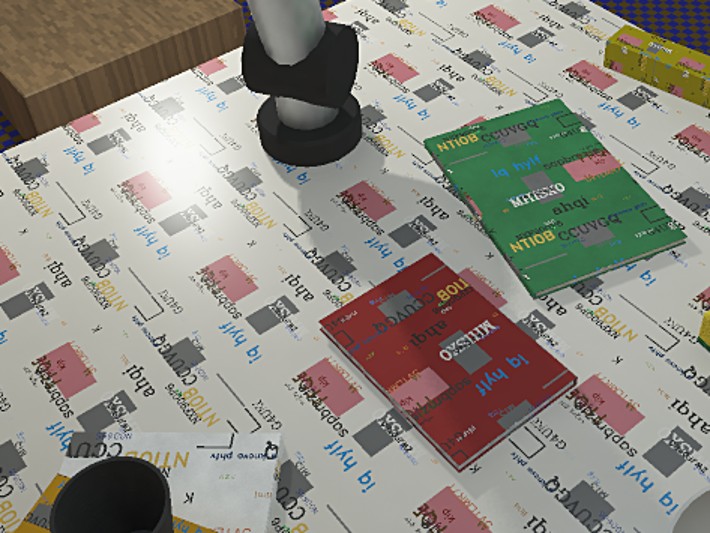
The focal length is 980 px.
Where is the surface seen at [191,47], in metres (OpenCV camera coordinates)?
(-0.384, -0.517, 2.316)

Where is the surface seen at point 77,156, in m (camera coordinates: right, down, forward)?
(-0.301, -0.120, 1.086)

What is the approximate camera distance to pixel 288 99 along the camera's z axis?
1.011 metres

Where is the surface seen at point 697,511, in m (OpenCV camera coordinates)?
(0.246, 0.175, 0.699)

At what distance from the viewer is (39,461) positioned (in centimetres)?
82.1

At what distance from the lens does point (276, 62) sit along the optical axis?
0.973 m

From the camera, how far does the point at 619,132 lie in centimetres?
104.9

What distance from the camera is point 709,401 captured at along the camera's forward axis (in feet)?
2.640

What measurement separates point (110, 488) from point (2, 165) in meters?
0.517

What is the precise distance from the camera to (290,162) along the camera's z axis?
1.042 m

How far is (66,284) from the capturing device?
955mm

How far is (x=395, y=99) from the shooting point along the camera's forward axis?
1117 millimetres

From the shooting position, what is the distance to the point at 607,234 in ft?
3.058

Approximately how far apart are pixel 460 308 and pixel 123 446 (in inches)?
12.04
